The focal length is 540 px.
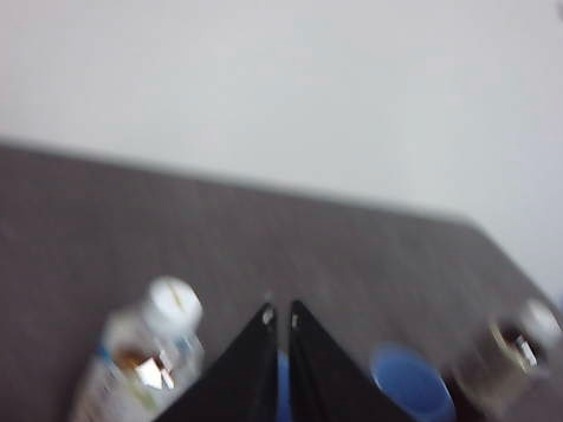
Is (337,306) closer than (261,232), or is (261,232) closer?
(337,306)

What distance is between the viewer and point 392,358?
53.5 cm

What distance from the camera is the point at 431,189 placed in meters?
1.086

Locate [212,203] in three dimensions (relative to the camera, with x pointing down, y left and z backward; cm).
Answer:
(-1.1, 10.7, -83.2)

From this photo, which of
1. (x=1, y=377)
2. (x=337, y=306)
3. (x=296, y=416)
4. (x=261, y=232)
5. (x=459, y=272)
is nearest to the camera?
(x=296, y=416)

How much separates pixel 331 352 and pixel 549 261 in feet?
4.824

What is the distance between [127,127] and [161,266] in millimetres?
238

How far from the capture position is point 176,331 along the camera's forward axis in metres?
0.324

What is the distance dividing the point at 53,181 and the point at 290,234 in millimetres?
354

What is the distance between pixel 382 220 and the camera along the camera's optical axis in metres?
1.030

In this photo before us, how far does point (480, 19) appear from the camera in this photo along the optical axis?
2.795 ft

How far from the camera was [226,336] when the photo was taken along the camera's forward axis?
624 millimetres

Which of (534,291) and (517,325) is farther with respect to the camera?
(534,291)

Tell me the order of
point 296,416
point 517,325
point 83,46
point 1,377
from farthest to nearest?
point 83,46
point 517,325
point 1,377
point 296,416

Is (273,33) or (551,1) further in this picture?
(551,1)

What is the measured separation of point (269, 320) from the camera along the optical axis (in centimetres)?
11.4

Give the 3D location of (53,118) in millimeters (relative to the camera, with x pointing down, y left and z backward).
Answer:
(-128, 315, -743)

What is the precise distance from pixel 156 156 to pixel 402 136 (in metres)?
0.439

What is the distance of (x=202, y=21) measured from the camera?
0.716m

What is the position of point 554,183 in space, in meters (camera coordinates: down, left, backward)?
(-0.061, -0.603, -1.191)

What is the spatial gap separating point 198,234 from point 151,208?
7.5 centimetres

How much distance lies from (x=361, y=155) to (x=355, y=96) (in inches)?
5.16

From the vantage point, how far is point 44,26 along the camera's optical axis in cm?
66.0
